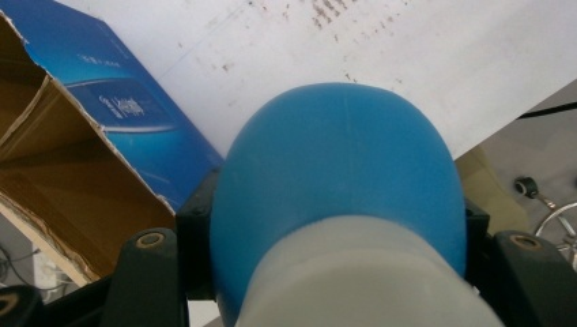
[INFO] viewer distance to the box near 102,123: 8.3 inches
[INFO] distance camera to the bottle near 340,169: 2.7 inches
[INFO] the spot at 520,185 depth from viewpoint: 40.8 inches
[INFO] the spot at 42,265 z-depth: 48.1 inches
[INFO] measured depth of the spot at 253,233: 2.7 inches
[INFO] the spot at 49,98 depth (from camera): 8.1 inches
[INFO] camera-to-spot at 468,143 distance: 14.3 inches
[INFO] the spot at 229,64 depth value: 13.7 inches
